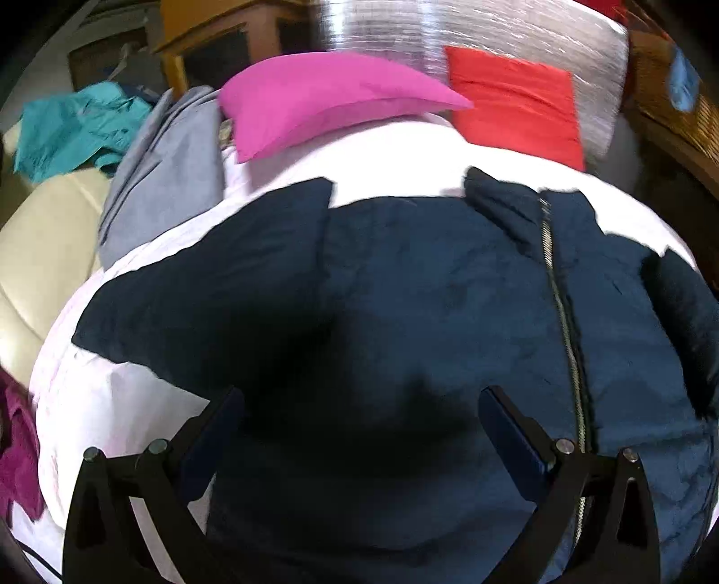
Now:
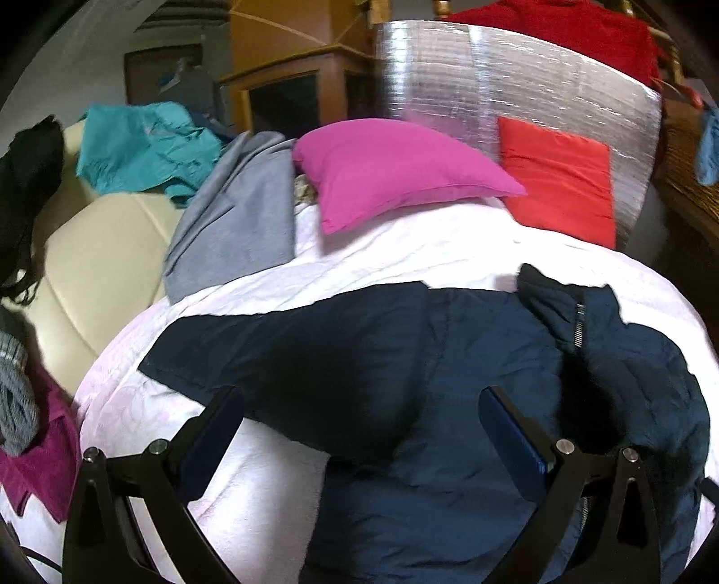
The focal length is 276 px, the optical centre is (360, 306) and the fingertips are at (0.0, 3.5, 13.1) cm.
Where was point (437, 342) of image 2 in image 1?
[360, 251]
